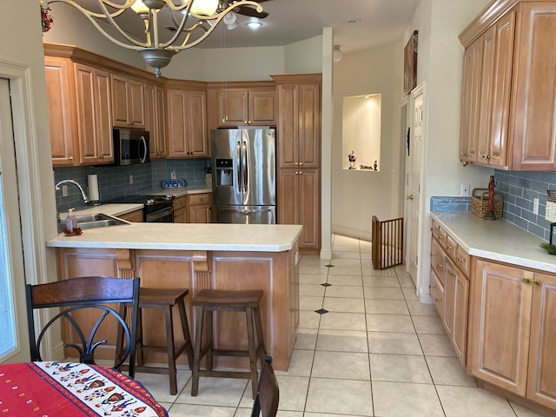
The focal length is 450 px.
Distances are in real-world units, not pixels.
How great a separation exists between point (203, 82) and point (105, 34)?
4.17m

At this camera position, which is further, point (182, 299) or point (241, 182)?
point (241, 182)

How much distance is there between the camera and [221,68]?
6.70m

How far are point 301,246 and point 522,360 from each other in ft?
12.6

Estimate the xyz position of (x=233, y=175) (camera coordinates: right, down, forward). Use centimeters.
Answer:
(-61, -46, 612)

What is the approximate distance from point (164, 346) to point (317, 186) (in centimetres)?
344

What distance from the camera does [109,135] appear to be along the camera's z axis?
4.64 m

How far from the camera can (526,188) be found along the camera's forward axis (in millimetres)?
3262

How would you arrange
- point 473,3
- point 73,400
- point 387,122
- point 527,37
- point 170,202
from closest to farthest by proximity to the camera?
point 73,400, point 527,37, point 473,3, point 170,202, point 387,122

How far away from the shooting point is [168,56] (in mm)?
2334

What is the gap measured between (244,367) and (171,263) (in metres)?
0.87

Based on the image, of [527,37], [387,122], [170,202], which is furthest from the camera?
[387,122]

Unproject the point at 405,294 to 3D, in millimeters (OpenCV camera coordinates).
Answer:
(1307, 879, 4590)

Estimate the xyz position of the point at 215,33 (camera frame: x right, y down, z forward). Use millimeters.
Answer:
(-808, -2245, 5730)

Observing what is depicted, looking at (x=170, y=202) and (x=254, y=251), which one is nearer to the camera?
(x=254, y=251)

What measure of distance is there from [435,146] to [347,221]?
366 centimetres

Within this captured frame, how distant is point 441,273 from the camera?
11.8 ft

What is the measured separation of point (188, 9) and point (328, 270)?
12.7 ft

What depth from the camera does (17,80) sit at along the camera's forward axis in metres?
2.73

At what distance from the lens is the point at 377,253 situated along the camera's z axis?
5500 mm

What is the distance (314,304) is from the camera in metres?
4.33

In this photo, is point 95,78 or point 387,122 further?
point 387,122

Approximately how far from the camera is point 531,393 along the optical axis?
244 centimetres
